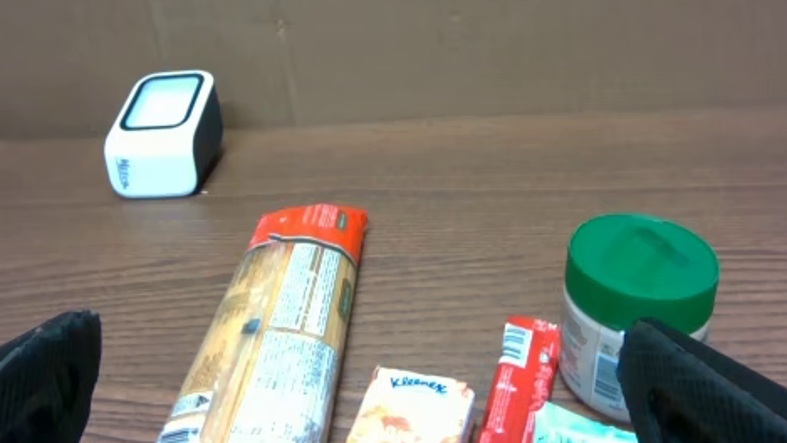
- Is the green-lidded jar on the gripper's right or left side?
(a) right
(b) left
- a
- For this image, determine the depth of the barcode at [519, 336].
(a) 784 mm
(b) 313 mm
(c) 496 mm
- b
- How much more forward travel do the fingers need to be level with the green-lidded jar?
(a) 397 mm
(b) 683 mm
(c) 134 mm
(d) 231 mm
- c
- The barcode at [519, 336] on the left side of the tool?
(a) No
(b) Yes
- a
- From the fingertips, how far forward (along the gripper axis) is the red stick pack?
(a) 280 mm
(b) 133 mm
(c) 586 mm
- b
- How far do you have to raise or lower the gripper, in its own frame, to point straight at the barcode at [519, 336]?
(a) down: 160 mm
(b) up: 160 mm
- a
